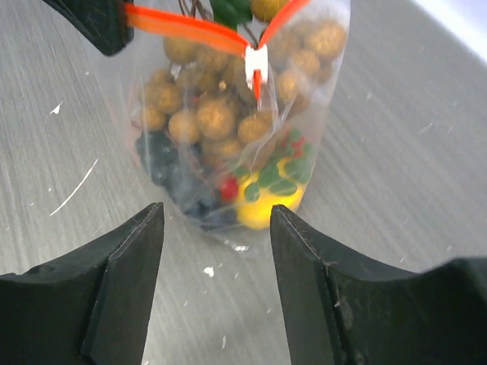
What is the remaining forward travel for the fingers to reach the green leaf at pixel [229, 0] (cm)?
It's 15.6 cm.

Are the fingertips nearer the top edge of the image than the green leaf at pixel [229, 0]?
No.

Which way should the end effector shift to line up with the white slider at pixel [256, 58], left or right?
Looks like right.

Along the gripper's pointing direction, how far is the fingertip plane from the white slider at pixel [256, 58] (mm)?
45 mm or so.

